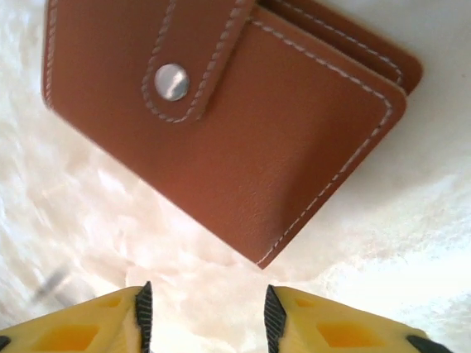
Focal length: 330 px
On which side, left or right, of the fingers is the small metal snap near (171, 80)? Left
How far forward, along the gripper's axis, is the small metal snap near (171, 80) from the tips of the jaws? Around 2.7 centimetres
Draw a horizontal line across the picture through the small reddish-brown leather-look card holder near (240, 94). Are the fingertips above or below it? Below
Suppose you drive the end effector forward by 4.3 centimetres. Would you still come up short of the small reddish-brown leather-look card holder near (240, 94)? No
